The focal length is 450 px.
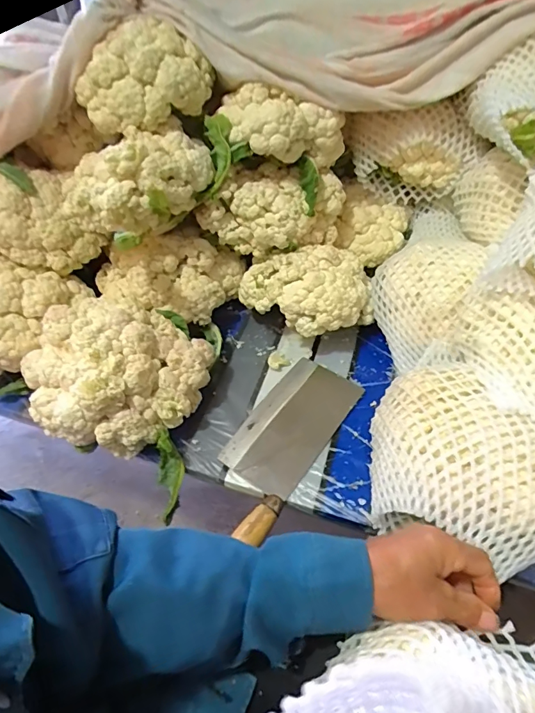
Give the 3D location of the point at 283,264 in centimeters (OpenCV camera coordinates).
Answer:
(2.0, -11.9, 57.3)

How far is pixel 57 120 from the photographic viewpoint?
53.0cm

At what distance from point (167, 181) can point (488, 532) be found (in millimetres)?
464

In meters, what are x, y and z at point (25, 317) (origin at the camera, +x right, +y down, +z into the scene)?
(-0.291, -0.047, 0.538)

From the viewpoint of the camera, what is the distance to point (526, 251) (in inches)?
15.94

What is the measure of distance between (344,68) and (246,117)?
0.13 meters

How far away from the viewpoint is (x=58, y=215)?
1.797 feet

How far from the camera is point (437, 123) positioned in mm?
557

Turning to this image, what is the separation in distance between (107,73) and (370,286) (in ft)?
1.29

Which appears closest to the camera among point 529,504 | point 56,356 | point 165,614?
point 165,614

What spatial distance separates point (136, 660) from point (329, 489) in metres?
0.26

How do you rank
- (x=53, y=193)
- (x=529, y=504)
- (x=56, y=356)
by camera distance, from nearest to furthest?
(x=529, y=504) → (x=56, y=356) → (x=53, y=193)

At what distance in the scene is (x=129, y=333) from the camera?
0.49 m

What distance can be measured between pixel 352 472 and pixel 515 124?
16.80 inches

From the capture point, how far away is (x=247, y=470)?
0.51m

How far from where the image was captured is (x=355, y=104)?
52.3 cm

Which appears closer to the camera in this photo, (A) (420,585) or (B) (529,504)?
(A) (420,585)

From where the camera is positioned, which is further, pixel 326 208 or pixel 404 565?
pixel 326 208

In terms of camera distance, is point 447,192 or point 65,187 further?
point 447,192

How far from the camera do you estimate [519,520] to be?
37.4 centimetres

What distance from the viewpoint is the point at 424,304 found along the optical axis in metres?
0.55

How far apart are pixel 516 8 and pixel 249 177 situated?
33.9cm

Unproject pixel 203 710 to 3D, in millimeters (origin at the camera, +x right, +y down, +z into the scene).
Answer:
(-49, 274, 345)
